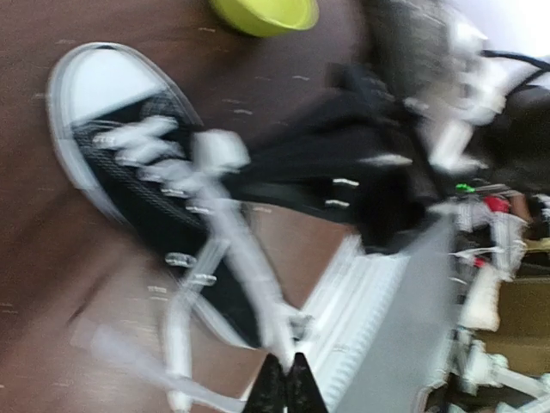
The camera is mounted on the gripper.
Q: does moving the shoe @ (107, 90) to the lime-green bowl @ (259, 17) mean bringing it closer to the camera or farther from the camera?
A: Farther.
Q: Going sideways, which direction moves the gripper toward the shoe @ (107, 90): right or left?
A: Left.
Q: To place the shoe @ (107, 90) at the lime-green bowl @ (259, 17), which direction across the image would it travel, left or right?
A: Right.
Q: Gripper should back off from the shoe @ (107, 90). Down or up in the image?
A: Down.
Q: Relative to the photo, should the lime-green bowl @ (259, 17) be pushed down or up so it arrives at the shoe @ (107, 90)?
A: Down.
